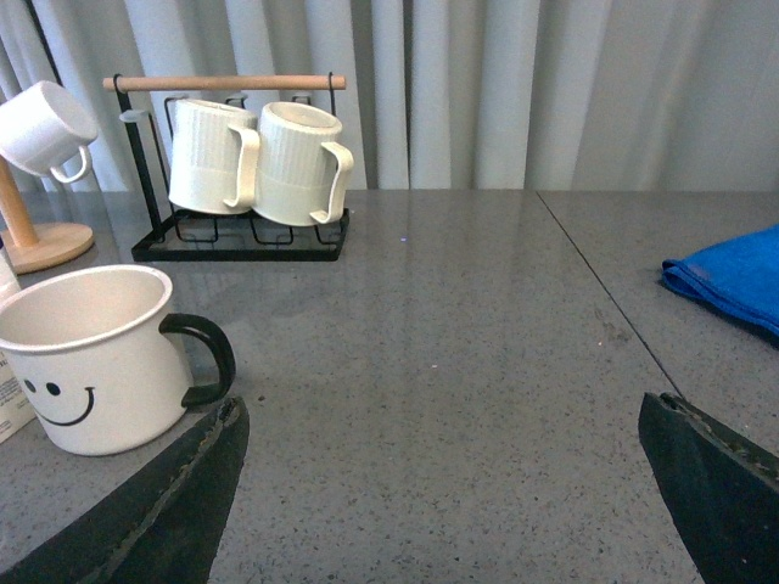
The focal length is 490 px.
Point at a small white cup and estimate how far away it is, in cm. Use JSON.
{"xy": [214, 134], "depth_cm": 44.8}
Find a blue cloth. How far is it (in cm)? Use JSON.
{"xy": [732, 274], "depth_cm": 42.7}
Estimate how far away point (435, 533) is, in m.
0.246
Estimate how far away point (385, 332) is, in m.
0.405
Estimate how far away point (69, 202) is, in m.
0.710
